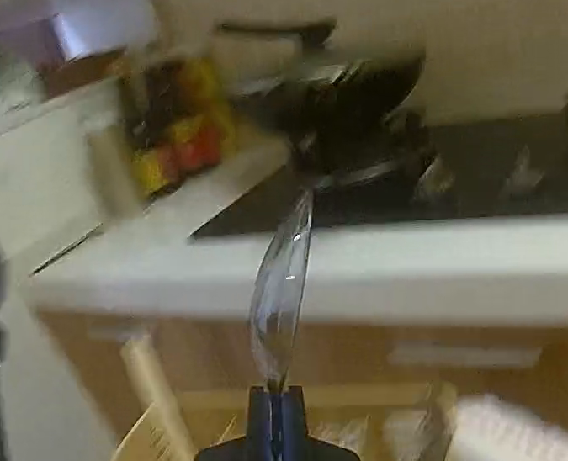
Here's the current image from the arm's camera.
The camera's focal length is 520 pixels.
> Do you think pixel (x=225, y=255) or pixel (x=503, y=138) is closer to the camera?
Pixel (x=225, y=255).
> Is distance camera to pixel (x=336, y=187) smaller than 30 centimetres?
No.
> Which of pixel (x=366, y=14) and pixel (x=209, y=124) is at the greater distance from the camera?
Pixel (x=209, y=124).
> From this vantage point, how far off is pixel (x=476, y=15)? A rough figure will do.
82 centimetres.
> At what distance from the camera does pixel (x=105, y=66) appear? A rough figure will do.
103 centimetres.
